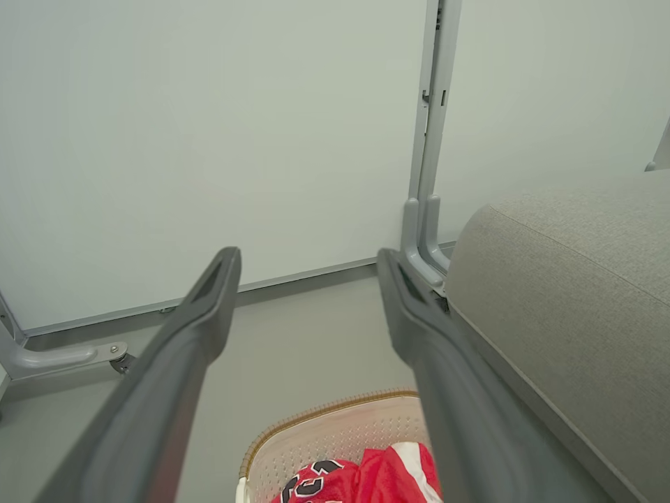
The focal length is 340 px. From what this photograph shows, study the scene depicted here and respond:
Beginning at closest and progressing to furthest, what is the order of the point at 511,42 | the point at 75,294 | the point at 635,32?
the point at 75,294, the point at 511,42, the point at 635,32

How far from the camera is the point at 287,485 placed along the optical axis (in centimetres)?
47.3

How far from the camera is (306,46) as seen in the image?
0.647m

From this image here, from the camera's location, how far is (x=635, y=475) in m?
0.424

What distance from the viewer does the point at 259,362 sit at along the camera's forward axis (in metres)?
0.732

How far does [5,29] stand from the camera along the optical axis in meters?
0.447

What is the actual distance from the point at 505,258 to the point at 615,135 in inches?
34.23

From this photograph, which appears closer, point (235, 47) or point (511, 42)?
point (235, 47)

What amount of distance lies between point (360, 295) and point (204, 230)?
442 mm

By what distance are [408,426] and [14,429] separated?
70.7cm

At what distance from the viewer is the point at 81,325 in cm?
72.0

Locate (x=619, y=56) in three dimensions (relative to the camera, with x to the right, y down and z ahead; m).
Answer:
(0.781, -0.535, 0.960)

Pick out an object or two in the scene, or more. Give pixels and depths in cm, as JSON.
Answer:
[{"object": "clothing", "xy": [368, 478], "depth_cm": 45.9}, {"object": "seat", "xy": [620, 300], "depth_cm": 43.8}]

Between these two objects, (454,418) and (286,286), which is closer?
(454,418)

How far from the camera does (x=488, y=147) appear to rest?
930 mm

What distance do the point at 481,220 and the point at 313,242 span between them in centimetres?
38.4

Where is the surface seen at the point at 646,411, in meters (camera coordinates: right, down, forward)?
(0.349, 0.180, 0.405)

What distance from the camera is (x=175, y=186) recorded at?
2.176 ft
